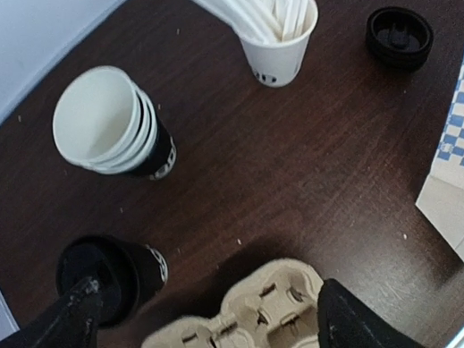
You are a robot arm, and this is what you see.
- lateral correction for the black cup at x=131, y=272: left
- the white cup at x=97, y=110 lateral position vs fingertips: 11 cm left
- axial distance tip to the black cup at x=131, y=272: 11 cm
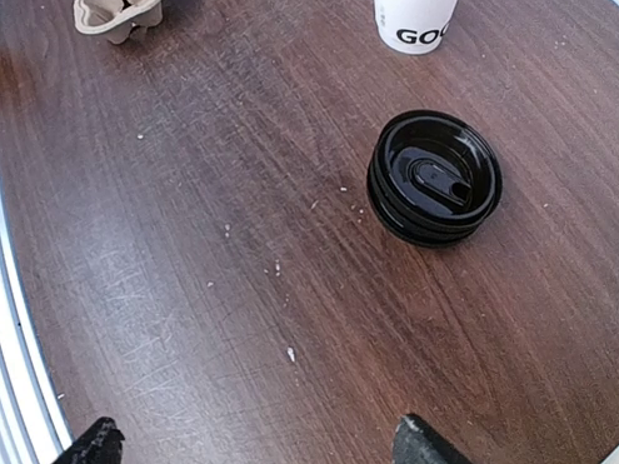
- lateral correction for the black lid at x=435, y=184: right
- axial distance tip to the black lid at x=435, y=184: 19 cm
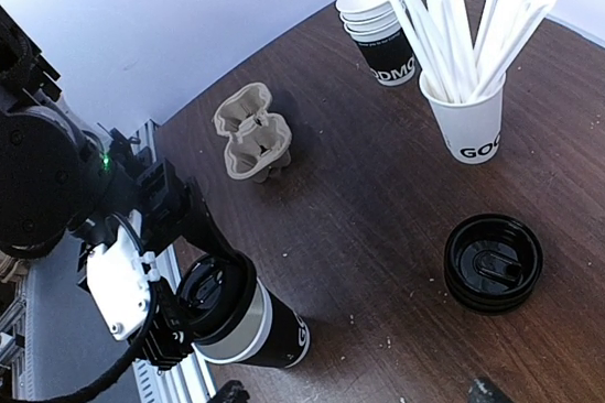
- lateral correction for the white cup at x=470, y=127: right
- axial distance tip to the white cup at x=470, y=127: 30 cm
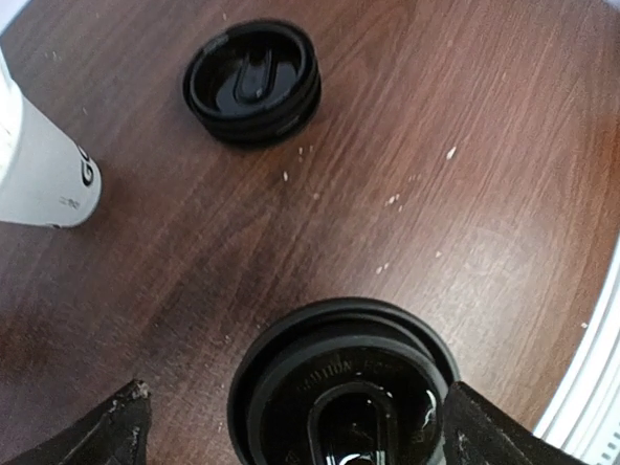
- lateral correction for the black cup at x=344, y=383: right
